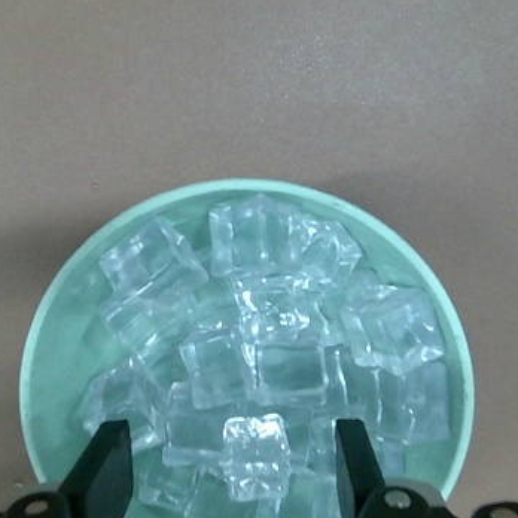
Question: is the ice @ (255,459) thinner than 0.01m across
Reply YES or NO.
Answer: NO.

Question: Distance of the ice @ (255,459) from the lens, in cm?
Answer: 19.0cm.

